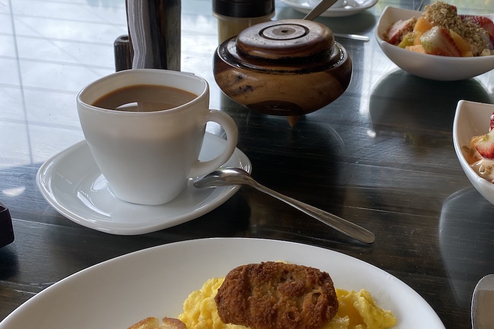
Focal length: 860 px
Measured from the camera, the teaspoon on saucer seen at x=303, y=207 is 57.9 centimetres away.
The white coffee cup seen at x=152, y=135 measures 8.9 centimetres across.
The image puts the white coffee cup seen at x=152, y=135 at a depth of 54.5 centimetres.
